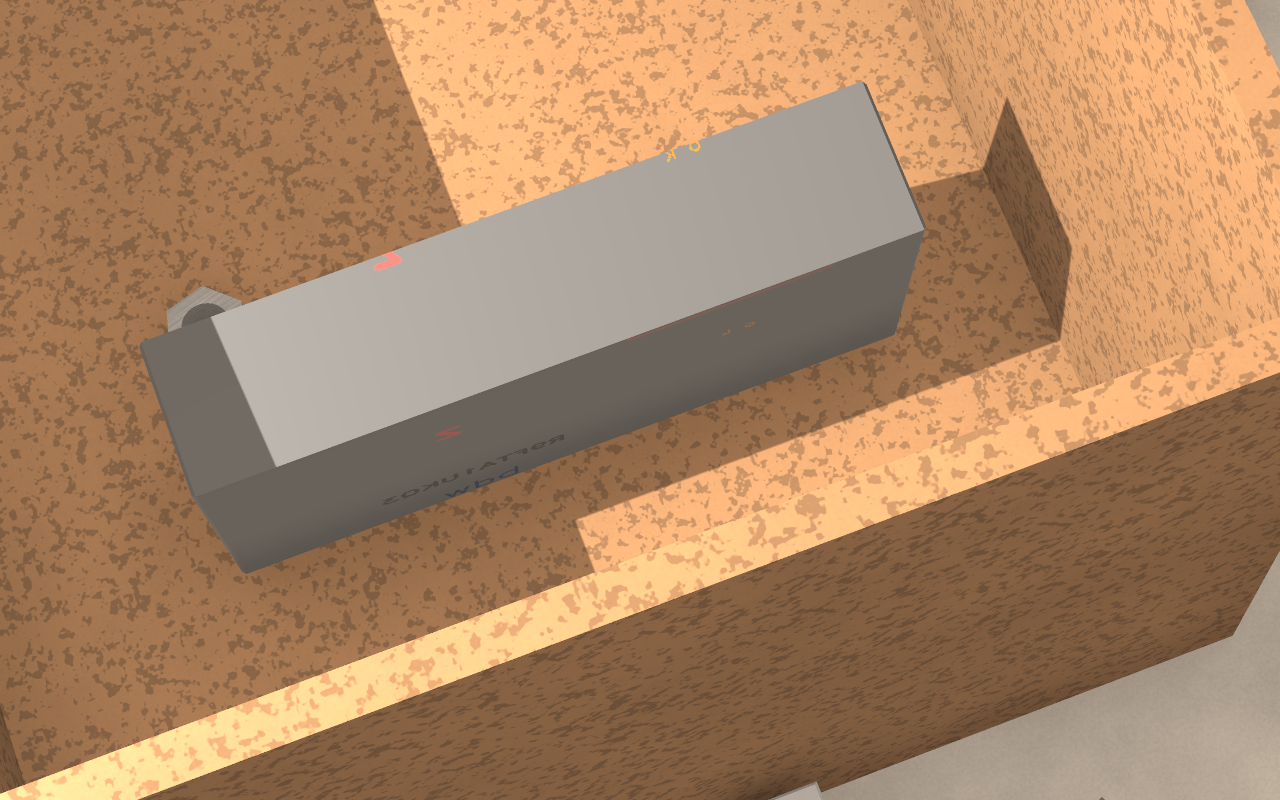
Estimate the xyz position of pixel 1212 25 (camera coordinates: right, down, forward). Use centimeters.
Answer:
(10.7, -7.0, 59.1)

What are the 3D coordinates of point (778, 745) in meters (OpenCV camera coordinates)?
(0.031, 0.077, 0.702)

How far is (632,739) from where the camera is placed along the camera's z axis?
2.119ft

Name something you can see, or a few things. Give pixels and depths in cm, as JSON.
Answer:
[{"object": "box", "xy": [540, 329], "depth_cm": 71.0}]

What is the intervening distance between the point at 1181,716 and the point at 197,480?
248mm

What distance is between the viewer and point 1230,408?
0.579 metres

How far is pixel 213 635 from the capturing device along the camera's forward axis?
0.785 m

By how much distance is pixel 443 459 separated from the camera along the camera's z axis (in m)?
0.753

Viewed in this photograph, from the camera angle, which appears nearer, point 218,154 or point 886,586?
point 886,586

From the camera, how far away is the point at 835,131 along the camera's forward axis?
0.721m

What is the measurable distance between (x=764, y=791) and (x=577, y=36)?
214mm

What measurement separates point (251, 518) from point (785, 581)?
0.200 metres

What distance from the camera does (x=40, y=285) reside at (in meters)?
0.817

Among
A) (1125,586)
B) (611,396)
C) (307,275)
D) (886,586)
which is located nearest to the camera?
(886,586)

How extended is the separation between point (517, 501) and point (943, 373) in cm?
11.3

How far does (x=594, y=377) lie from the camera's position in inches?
28.81

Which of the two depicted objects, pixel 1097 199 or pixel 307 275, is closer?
pixel 1097 199

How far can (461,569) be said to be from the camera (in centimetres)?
78.8
